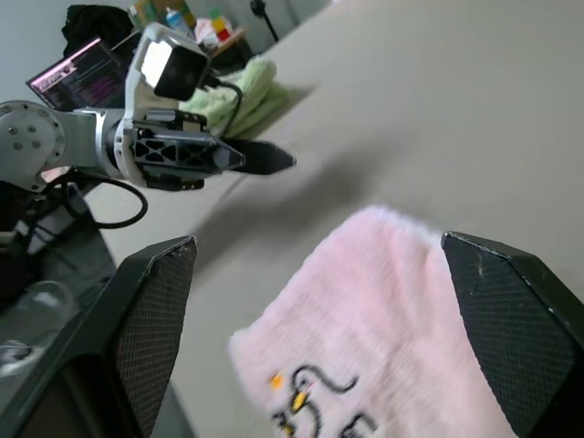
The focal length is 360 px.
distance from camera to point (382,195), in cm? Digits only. 27.6
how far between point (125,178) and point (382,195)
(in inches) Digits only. 8.3
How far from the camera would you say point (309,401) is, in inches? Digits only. 7.2
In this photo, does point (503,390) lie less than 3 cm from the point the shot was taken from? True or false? False.
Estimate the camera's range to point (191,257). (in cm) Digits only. 9.9
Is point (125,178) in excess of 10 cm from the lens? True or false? True.
